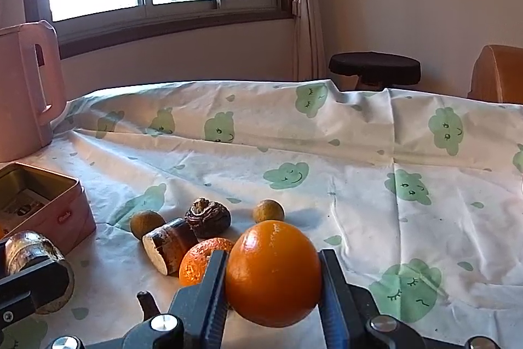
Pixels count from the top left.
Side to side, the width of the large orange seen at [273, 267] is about 0.030 m.
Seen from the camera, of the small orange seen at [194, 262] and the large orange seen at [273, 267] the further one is the small orange.
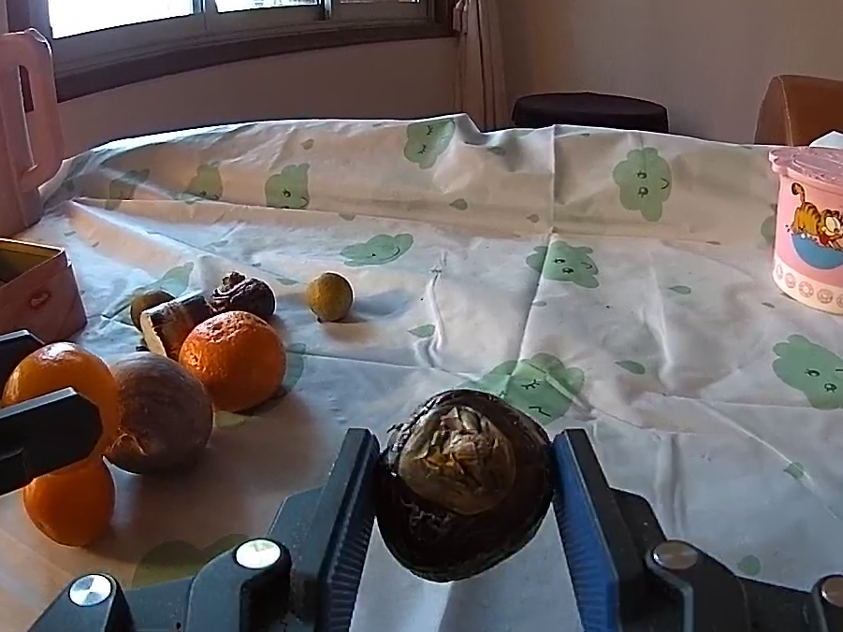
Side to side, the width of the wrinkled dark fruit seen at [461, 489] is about 0.040 m.
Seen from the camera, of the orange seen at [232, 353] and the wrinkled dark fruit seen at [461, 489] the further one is the orange.
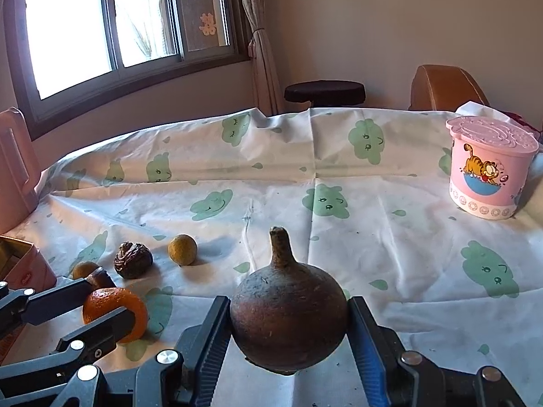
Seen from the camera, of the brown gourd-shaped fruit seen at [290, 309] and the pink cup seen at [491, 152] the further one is the pink cup.
